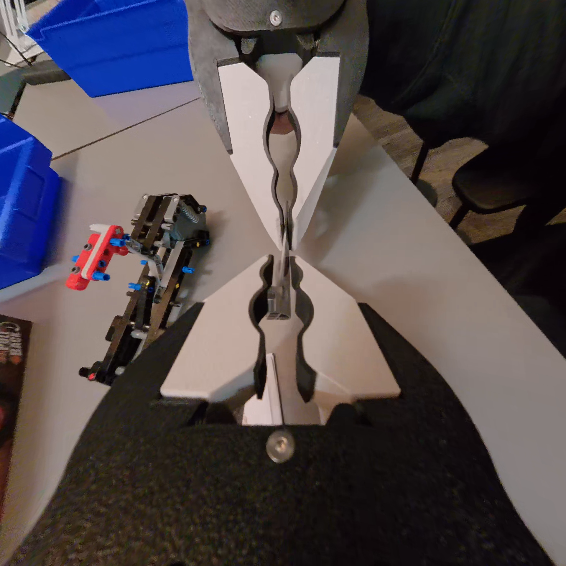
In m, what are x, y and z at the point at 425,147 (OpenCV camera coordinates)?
(0.518, -0.491, 0.861)

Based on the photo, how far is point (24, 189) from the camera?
0.287 metres

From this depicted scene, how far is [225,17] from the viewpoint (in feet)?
0.374

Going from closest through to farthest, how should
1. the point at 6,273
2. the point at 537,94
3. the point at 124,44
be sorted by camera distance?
1. the point at 537,94
2. the point at 6,273
3. the point at 124,44

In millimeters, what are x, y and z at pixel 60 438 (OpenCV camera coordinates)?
(-186, 130, 199)

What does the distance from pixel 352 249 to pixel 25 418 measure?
33.2 cm

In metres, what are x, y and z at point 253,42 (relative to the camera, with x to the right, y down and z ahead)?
(-0.015, -0.121, 0.119)

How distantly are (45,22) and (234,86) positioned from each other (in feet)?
1.903

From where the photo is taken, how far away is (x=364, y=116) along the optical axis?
1404mm

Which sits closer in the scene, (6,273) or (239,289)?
(239,289)

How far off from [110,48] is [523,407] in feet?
2.251

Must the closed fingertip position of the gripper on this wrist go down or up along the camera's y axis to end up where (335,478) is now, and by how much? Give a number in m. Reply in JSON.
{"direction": "down", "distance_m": 0.052}

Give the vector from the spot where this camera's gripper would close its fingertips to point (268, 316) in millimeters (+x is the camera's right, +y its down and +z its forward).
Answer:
(-8, 34, -14)

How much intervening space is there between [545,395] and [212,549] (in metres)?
0.214

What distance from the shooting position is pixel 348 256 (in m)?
0.219

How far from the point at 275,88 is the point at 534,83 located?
209 millimetres

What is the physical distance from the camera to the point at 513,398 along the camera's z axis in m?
0.154

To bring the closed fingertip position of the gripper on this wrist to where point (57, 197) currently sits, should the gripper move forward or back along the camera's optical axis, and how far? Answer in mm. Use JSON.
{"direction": "forward", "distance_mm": 195}

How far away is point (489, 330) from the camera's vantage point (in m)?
0.172

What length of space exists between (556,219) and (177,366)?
3.784ft

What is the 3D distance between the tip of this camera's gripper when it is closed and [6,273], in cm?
33.1

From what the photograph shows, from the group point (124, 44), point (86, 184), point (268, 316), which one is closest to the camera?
point (268, 316)

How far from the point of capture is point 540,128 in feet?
0.726

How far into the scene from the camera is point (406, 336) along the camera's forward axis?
181 millimetres

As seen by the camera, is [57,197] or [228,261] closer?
[228,261]

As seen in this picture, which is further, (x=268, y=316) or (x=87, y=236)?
(x=87, y=236)

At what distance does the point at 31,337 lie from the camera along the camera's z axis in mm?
250
